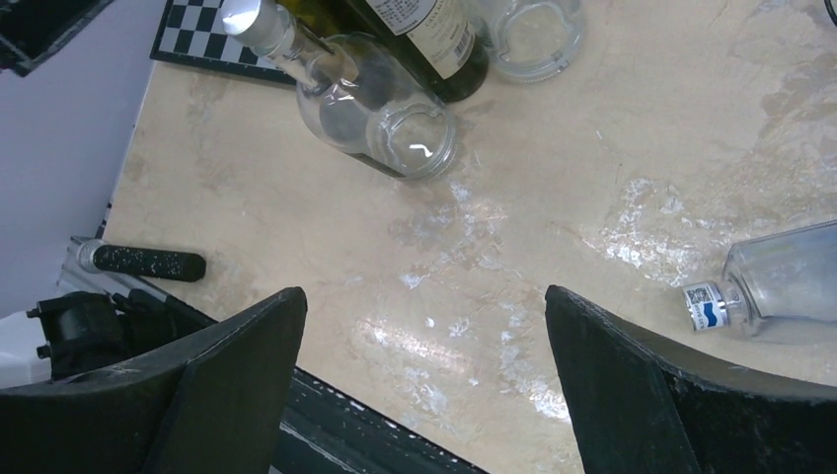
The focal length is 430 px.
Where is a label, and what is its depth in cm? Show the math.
Position in the image: (702, 293)
Endpoints: (700, 283), (711, 326)
Apparent span = √((711 − 700)² + (326 − 283)²) = 44 px
Physical span ≈ 2.8 cm
Depth = focal length × physical span ÷ apparent span = 430 × 2.8 ÷ 44 = 27.4 cm
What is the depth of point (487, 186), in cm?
42.2
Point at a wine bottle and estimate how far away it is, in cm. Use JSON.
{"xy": [422, 29], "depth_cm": 32.8}
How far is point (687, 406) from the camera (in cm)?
6.9
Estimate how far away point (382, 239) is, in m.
0.465
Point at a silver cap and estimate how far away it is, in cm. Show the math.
Position in the image: (254, 19)
Endpoints: (222, 24), (290, 24)
Apparent span = 290 − 222 = 68 px
Physical span ≈ 3.8 cm
Depth = focal length × physical span ÷ apparent span = 430 × 3.8 ÷ 68 = 24.0 cm
